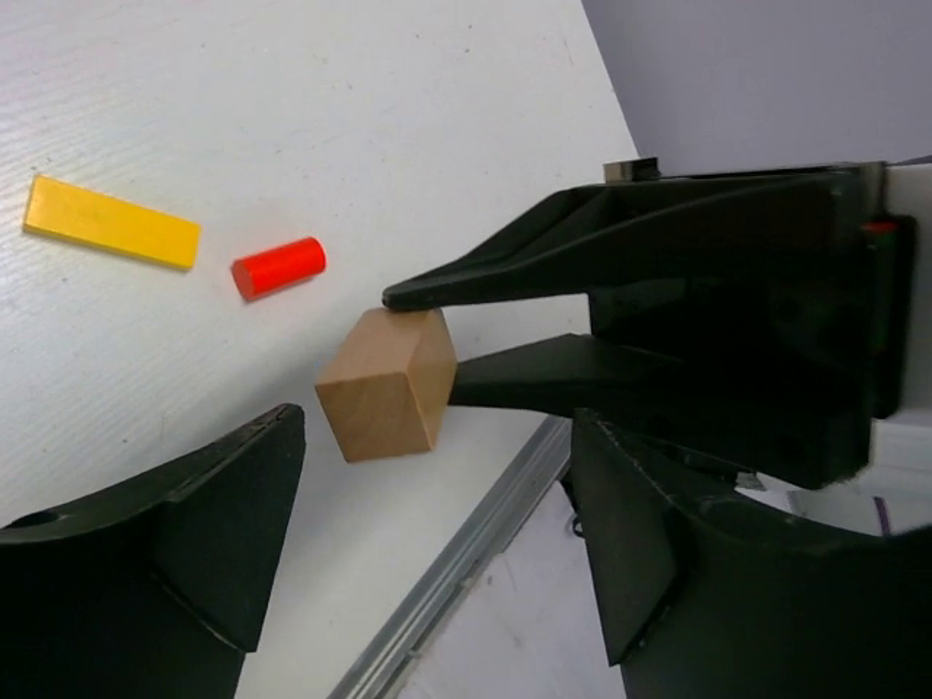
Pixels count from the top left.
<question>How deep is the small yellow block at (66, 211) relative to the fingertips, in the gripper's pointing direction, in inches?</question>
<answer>5.5 in</answer>
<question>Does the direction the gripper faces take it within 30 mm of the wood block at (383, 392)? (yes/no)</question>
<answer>Yes</answer>
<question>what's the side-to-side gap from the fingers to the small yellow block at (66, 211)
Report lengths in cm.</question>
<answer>Left by 18.1 cm</answer>
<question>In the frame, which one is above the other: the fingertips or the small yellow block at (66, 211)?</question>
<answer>The small yellow block at (66, 211)</answer>
